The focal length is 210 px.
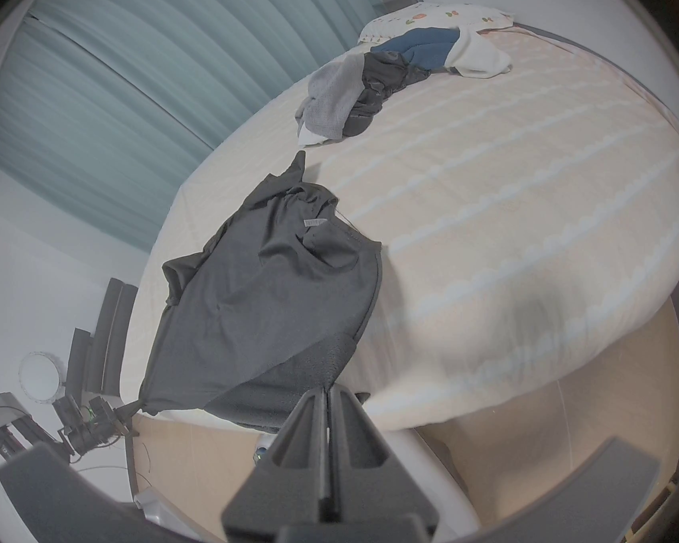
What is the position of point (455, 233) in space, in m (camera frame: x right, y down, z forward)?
(0.121, -0.040, 0.202)

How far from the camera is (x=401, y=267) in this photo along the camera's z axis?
0.22 meters

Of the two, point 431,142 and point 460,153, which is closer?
point 460,153

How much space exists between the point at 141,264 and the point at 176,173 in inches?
52.16

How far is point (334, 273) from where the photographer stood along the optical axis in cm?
23.2

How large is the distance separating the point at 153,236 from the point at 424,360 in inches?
106.75

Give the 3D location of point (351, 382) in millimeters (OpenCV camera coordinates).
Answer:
(13, 109, 190)

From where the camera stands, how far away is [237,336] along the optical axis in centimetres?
26.0

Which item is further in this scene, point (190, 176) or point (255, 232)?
point (190, 176)

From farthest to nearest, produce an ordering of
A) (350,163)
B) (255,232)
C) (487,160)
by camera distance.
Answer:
1. (255,232)
2. (350,163)
3. (487,160)

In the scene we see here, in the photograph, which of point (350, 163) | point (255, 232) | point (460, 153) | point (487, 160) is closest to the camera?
point (487, 160)

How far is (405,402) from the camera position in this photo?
166 millimetres

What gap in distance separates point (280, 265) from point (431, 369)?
0.22 meters

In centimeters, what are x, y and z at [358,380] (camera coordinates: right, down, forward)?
(2.0, 10.7, 18.8)

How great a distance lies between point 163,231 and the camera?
0.91 m

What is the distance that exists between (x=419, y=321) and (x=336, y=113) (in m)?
0.38

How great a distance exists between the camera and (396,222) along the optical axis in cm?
24.2

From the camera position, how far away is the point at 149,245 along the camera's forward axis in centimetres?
184.0

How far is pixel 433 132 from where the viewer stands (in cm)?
27.4

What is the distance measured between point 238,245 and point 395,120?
384 millimetres

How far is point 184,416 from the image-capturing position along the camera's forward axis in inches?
11.28

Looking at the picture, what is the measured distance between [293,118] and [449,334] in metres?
0.73
